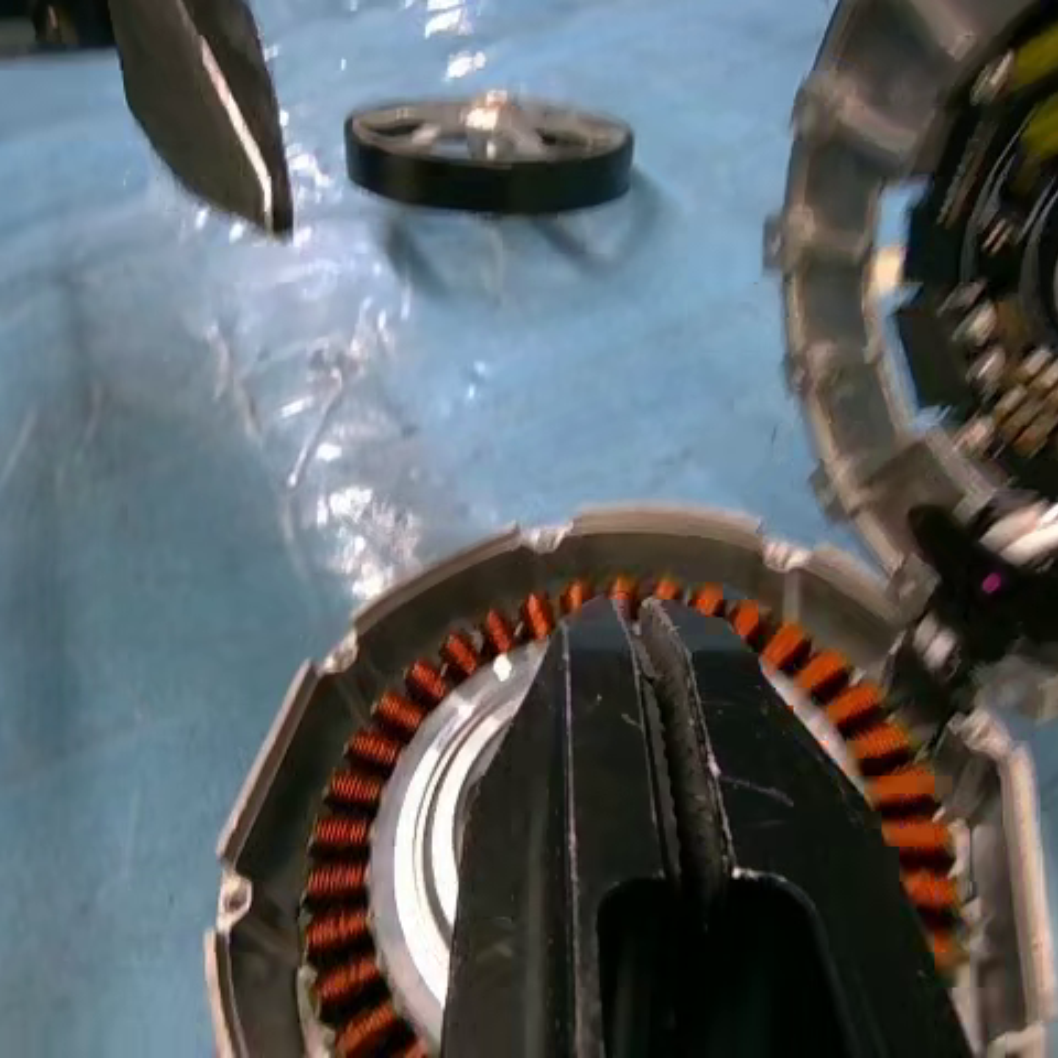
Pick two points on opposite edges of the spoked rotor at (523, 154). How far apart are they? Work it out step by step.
Actual span ≈ 7.8 cm
Edge pixels: (347, 154), (631, 154)
Apparent span = 631 − 347 = 284 px
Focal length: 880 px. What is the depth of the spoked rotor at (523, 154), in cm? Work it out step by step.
Depth = focal length × actual span / apparent span = 880 × 7.8 / 284 = 24.2 cm
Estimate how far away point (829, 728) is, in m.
0.108
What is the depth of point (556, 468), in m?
0.188
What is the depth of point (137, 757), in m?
0.155
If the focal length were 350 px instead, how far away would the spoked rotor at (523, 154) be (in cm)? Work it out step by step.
Depth = focal length × actual span / apparent span = 350 × 7.8 / 284 = 9.6 cm
